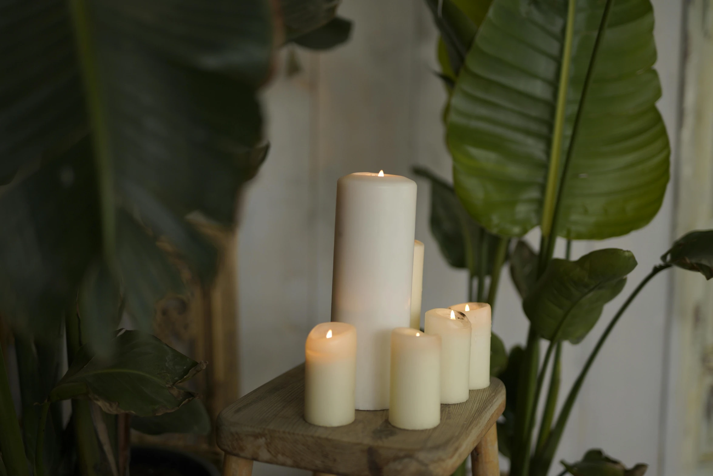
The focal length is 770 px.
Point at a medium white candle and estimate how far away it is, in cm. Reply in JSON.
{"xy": [374, 271], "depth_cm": 79.4}
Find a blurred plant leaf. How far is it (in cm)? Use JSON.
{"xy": [130, 376], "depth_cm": 84.4}
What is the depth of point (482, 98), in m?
1.06
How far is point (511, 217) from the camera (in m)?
1.11
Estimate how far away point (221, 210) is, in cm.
51.6
